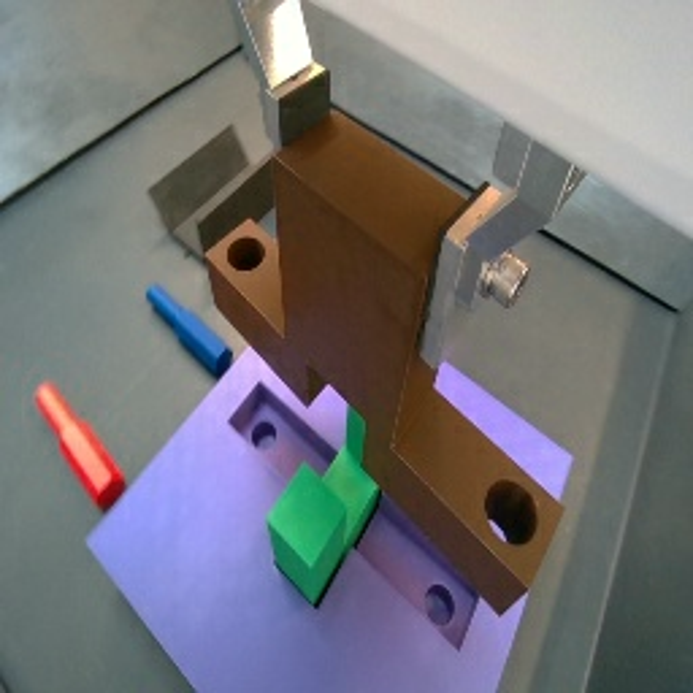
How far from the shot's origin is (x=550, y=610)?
0.977ft

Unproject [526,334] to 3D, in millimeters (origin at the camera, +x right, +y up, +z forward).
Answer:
(184, 11, 412)

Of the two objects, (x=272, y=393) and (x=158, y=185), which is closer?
(x=272, y=393)

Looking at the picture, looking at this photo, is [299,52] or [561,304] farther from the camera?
[561,304]

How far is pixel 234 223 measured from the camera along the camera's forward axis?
1.449 ft

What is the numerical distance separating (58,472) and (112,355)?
0.09m

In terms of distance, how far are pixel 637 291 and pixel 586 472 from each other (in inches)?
7.52

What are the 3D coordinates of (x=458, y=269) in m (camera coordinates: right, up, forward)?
(0.032, 0.016, 0.112)

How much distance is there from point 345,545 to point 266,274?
0.13 m

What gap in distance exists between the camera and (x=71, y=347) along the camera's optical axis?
38.9 centimetres

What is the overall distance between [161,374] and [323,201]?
0.959 feet

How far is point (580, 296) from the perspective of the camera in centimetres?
43.7

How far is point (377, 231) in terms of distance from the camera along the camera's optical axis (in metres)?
0.13

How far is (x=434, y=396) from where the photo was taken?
0.628ft

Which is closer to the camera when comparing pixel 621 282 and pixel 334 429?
pixel 334 429

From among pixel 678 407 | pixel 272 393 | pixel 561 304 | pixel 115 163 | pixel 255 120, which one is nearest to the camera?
pixel 272 393

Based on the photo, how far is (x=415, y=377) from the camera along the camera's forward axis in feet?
0.54

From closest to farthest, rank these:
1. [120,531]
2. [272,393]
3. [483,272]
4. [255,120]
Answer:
[483,272] < [120,531] < [272,393] < [255,120]

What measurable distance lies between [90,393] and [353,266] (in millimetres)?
321

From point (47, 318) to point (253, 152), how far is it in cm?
27.1

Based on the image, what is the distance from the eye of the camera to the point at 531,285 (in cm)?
44.1

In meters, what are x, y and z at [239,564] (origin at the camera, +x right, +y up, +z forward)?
(-0.060, -0.097, 0.255)

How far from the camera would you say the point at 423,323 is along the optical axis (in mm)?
135
